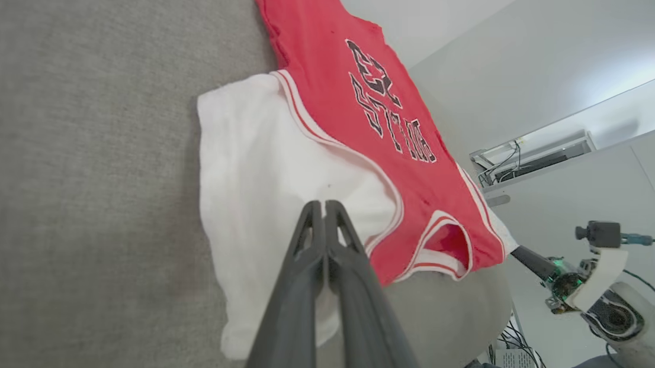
| the surface at (x=51, y=123) distance to camera (centimetres) | 12.0 |
| camera range to the surface at (x=5, y=116) (centimetres) | 11.0 |
| far object the surface at (x=300, y=19) vs the surface at (x=188, y=22) | surface at (x=300, y=19) |
| viewer distance to the surface at (x=230, y=20) (centimetres) | 21.1 |
| the surface at (x=51, y=123) → the surface at (x=5, y=116) length (centimetres) | 1.5 |
| depth at the surface at (x=623, y=203) (centimetres) | 124.7 |
| the surface at (x=195, y=176) depth value (centimetres) | 15.7 |
